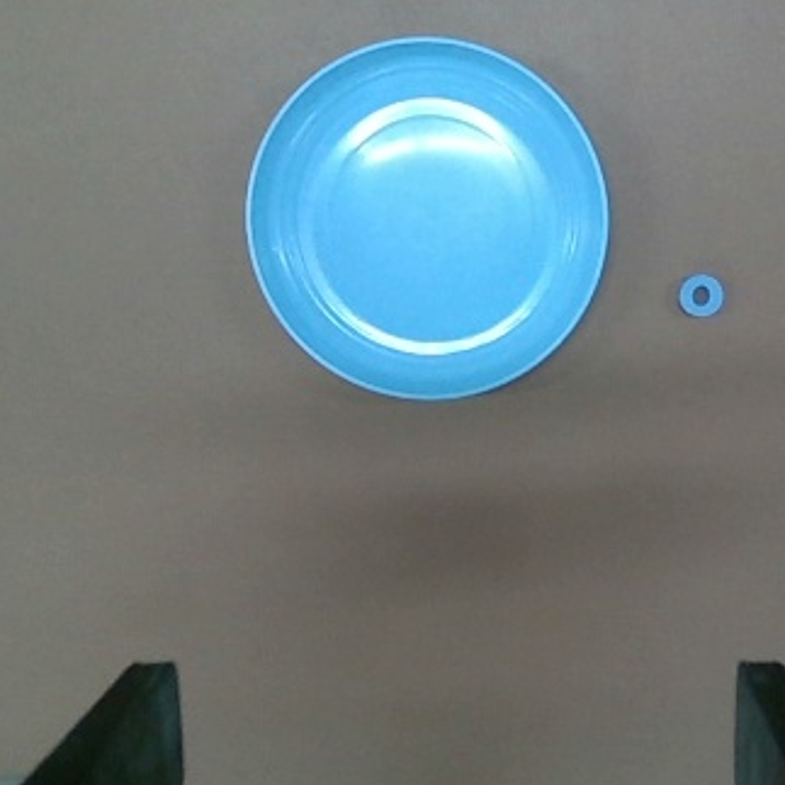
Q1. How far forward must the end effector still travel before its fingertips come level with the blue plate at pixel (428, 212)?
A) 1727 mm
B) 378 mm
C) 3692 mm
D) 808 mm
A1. B

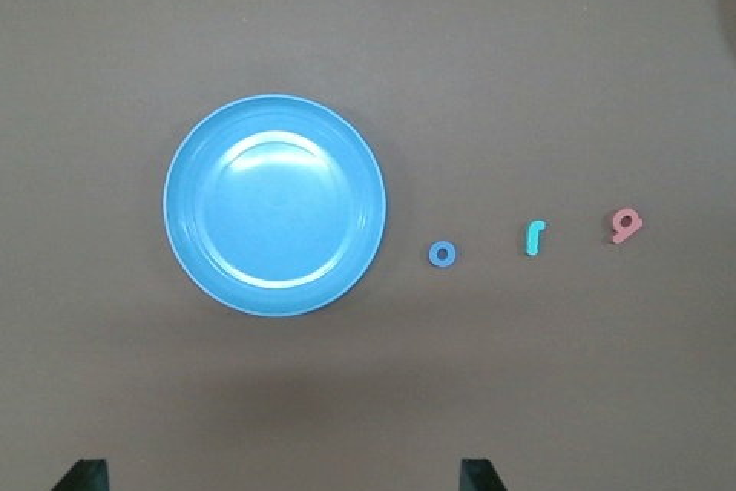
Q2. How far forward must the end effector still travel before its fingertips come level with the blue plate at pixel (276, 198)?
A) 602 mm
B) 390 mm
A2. B

